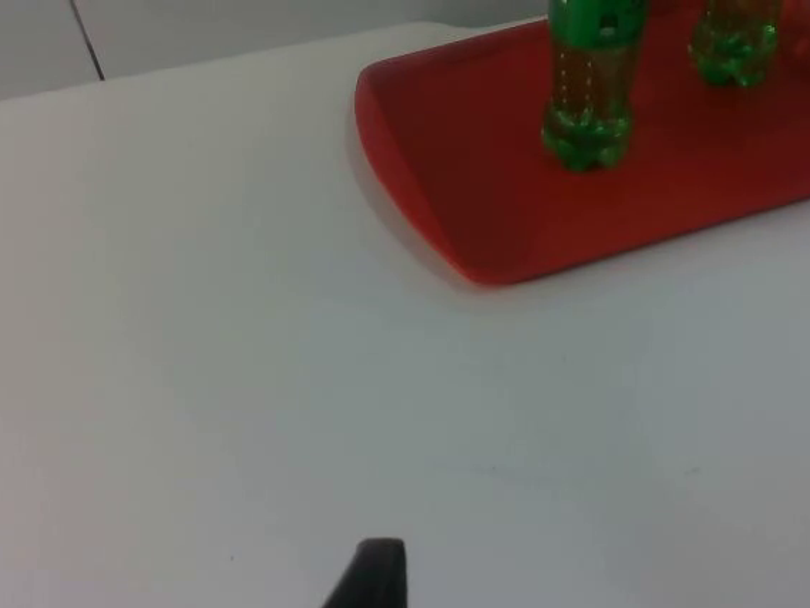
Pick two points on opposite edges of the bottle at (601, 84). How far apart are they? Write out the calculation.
True span: about 5.0 cm
Edges: (552, 82), (631, 86)
Apparent span = sqrt((631 - 552)^2 + (86 - 82)^2) = 79 px
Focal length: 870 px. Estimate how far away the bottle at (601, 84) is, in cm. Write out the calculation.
Distance from the camera = focal length * true span / apparent span = 870 * 5.0 / 79 = 55.1 cm
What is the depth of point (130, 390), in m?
0.504
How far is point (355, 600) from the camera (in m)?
0.096
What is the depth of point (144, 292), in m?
0.553
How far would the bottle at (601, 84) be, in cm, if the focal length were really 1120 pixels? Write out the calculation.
Distance from the camera = focal length * true span / apparent span = 1120 * 5.0 / 79 = 70.9 cm
